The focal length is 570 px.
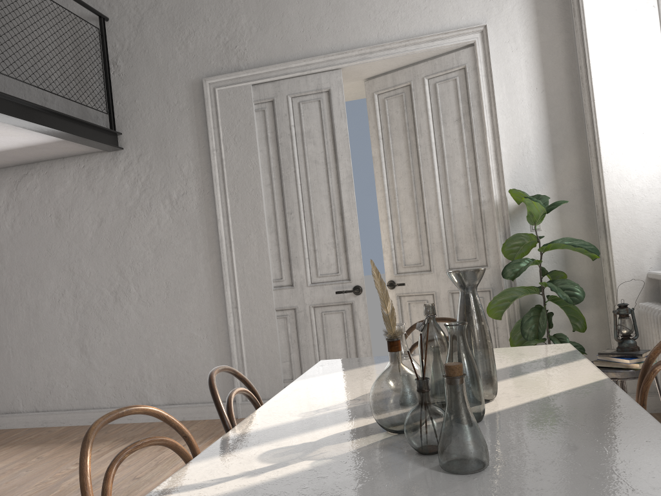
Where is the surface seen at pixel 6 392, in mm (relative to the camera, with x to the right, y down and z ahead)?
(-3084, 1334, 5454)

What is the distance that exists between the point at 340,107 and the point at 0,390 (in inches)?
164

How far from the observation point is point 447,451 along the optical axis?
3.75ft

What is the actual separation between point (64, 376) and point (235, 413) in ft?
5.64

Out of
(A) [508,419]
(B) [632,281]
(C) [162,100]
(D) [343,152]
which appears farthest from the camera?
(C) [162,100]

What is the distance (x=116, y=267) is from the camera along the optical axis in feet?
17.0

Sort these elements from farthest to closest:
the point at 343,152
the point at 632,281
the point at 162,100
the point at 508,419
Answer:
the point at 162,100, the point at 343,152, the point at 632,281, the point at 508,419

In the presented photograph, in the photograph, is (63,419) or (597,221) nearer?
(597,221)

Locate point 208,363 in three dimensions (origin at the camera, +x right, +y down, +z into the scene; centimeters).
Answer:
(-106, 96, 498)

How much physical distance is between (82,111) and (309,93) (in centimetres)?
214

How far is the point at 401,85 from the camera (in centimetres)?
486

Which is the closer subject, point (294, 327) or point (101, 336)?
point (294, 327)

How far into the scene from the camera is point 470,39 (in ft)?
14.6

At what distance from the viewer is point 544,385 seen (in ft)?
5.78

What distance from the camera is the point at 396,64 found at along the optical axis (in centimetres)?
478

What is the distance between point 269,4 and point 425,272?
2614mm

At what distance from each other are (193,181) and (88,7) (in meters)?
1.72

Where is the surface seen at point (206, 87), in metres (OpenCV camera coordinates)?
(-1.07, -1.43, 4.94)

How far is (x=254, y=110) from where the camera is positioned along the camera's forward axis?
16.0 feet

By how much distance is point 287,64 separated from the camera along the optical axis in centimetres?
477

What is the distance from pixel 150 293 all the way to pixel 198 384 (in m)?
0.92

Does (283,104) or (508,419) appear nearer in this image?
(508,419)

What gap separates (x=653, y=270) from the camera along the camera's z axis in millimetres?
3846
